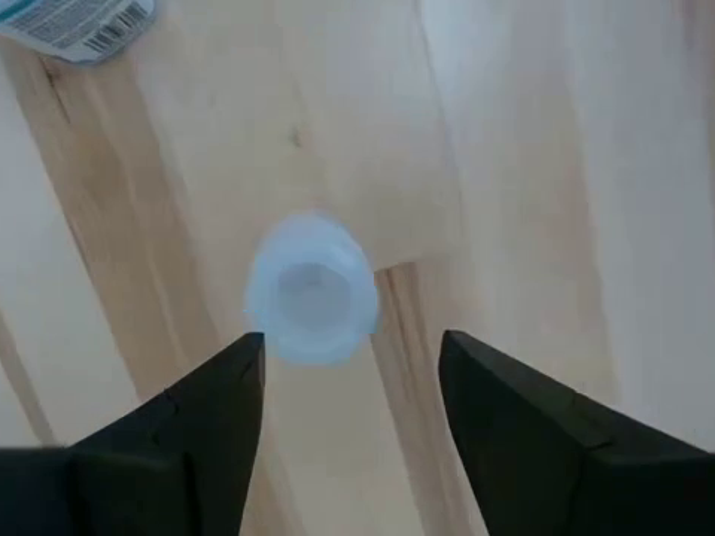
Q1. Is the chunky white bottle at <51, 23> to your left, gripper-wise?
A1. Yep.

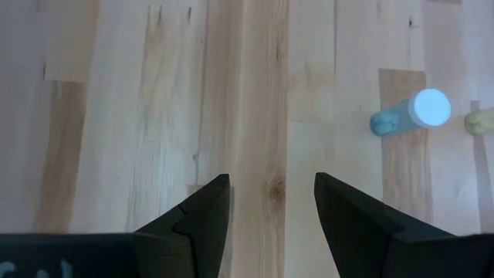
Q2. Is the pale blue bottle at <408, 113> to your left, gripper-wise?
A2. Nope.

